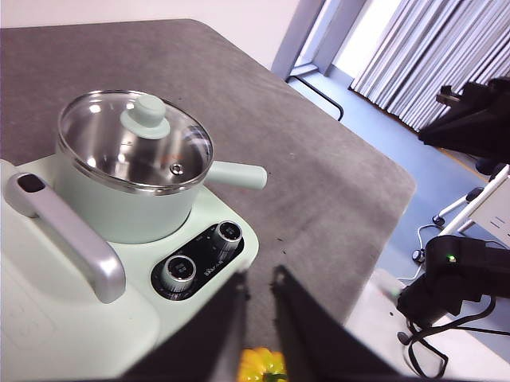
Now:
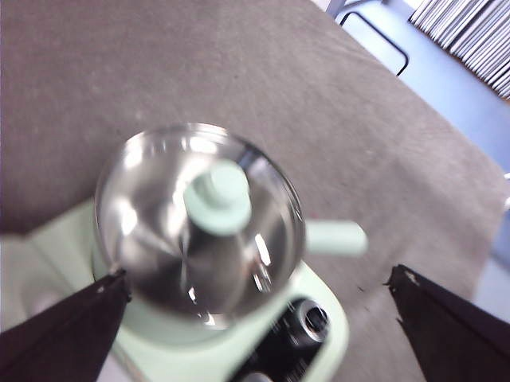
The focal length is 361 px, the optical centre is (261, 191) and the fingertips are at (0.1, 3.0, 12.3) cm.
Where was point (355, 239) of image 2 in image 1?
[259, 177]
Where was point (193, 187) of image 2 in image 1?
[127, 112]
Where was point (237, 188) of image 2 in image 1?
[158, 108]
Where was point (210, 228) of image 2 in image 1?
[138, 134]
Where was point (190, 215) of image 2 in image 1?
[124, 127]
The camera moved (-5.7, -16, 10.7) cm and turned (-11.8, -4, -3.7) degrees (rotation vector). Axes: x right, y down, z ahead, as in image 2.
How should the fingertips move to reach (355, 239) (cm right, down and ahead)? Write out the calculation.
Same point in image 1: (259, 177)
Lens distortion: small
With the camera's turn undone = (259, 177) rotated by (11.8, 4, 3.7) degrees = (288, 101)
Shift in y = 101 − 239 = -138 px
Pixels from centre = 101 − 191 = -90 px
Depth = (focal length × move down − pixels from centre × move ahead) / shift = (361 × (-16) − (-90) × 10.7) / (-138) = (-5776 − (-963)) / (-138) = -4813 / (-138) = 34.9 cm
Right of the camera = (x − centre x) × depth / focal length = (355 − 261) × 34.9 / 361 = 9.1 cm
Down from the camera = (y − centre y) × depth / focal length = (239 − 191) × 34.9 / 361 = 4.6 cm
From the fingertips = (right, down, depth) − fingertips = (9.1, 4.6, 34.9) − (0.1, 3.0, 12.3) = (9.0, 1.6, 22.6) cm
Would the fingertips close on that exact spot? no
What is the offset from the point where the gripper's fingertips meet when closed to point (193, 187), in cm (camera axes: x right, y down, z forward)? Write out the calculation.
Same point in image 1: (127, 112)
Lens distortion: small
With the camera's turn undone = (127, 112) rotated by (11.8, 4, 3.7) degrees = (155, 24)
Shift in y = 24 − 187 = -163 px
Pixels from centre = 24 − 191 = -167 px
Depth = (focal length × move down − pixels from centre × move ahead) / shift = (361 × (-16) − (-167) × 10.7) / (-163) = (-5776 − (-1786.9)) / (-163) = -3989.1 / (-163) = 24.5 cm
Right of the camera = (x − centre x) × depth / focal length = (193 − 261) × 24.5 / 361 = -4.6 cm
Down from the camera = (y − centre y) × depth / focal length = (187 − 191) × 24.5 / 361 = -0.3 cm
From the fingertips = (right, down, depth) − fingertips = (-4.6, -0.3, 24.5) − (0.1, 3.0, 12.3) = (-4.7, -3.3, 12.2) cm
Would the fingertips close on that exact spot? no
